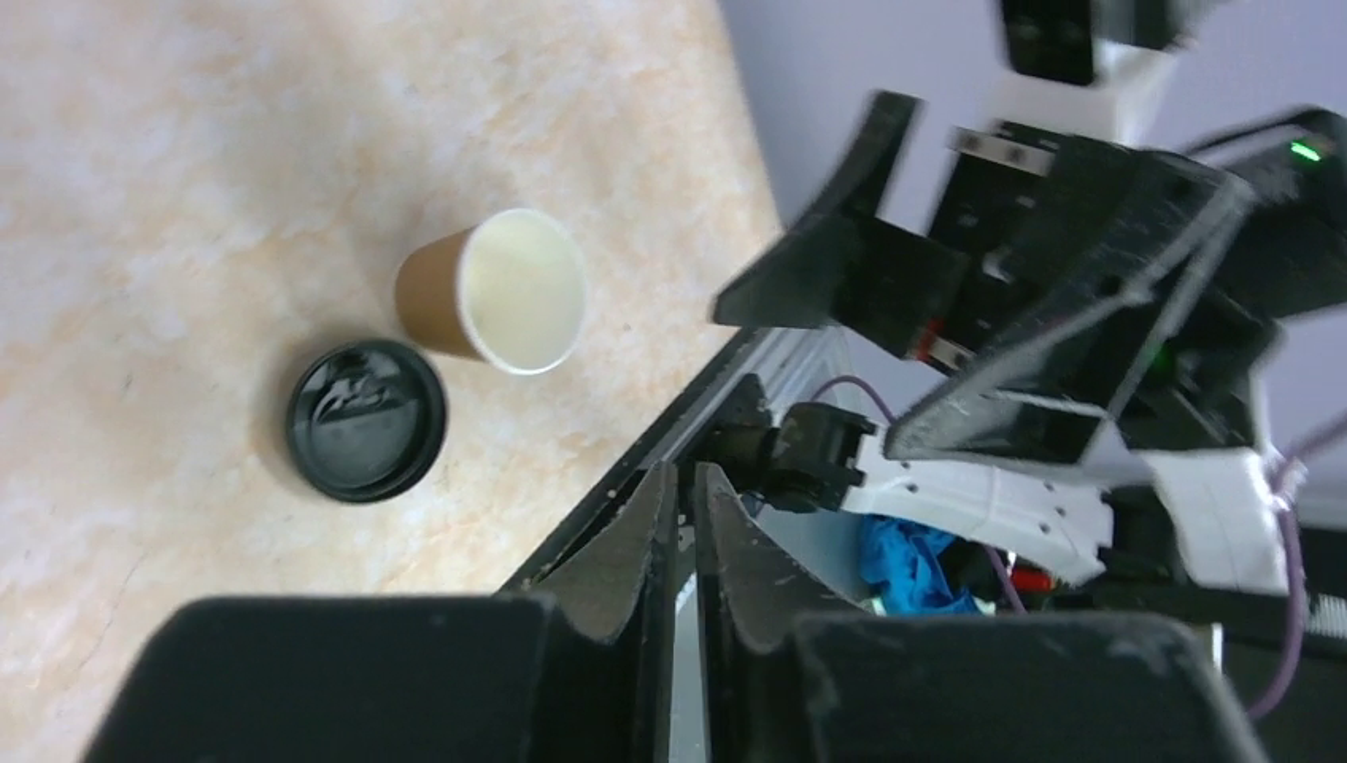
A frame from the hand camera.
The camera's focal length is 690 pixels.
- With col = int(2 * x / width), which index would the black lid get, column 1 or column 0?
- column 0
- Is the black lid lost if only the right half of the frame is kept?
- yes
